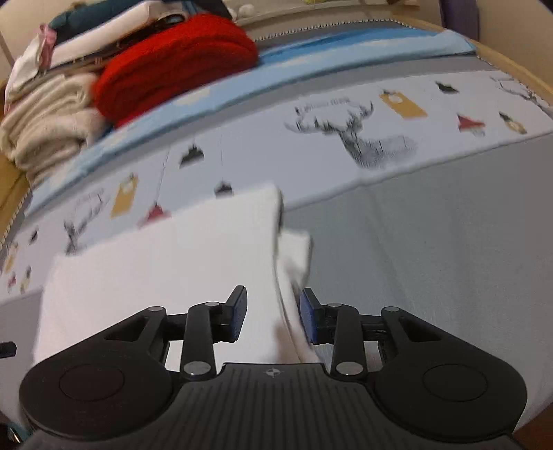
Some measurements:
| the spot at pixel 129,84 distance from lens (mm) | 638 |
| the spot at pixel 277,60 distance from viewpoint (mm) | 754 |
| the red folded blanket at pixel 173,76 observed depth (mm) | 670 |
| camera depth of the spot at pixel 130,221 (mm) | 423 |
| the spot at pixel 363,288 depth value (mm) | 248 |
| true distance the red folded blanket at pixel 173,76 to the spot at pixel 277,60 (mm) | 355 |
